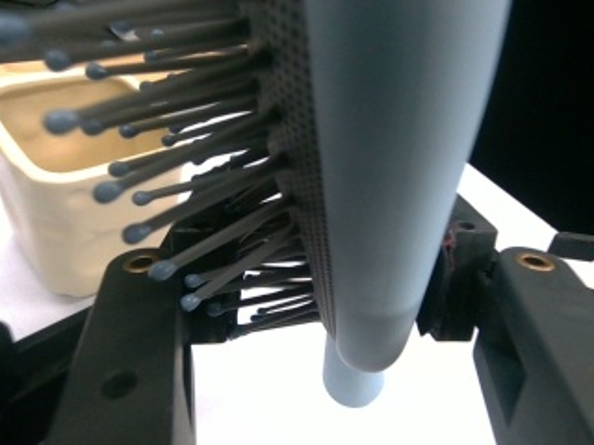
I want to know how far pixel (x=379, y=414) is from the camera. (in cm) 26 cm
Distance from camera to pixel (x=39, y=197): does it exceed 40 cm? (Y/N) N
From where the camera stands, is pixel (x=119, y=230) or pixel (x=518, y=221) closer? pixel (x=119, y=230)
Farther one, pixel (x=320, y=371) or pixel (x=34, y=69)? pixel (x=34, y=69)
How far do you reckon pixel (x=34, y=69) is from pixel (x=119, y=230), in cm? 30 cm
Depth of pixel (x=529, y=301) from the viewer, in cm? 7 cm
Pixel (x=379, y=414) from pixel (x=39, y=197), distance, in cm? 23 cm
Quick check: how far is pixel (x=518, y=221) from pixel (x=529, y=301), in cm? 45 cm
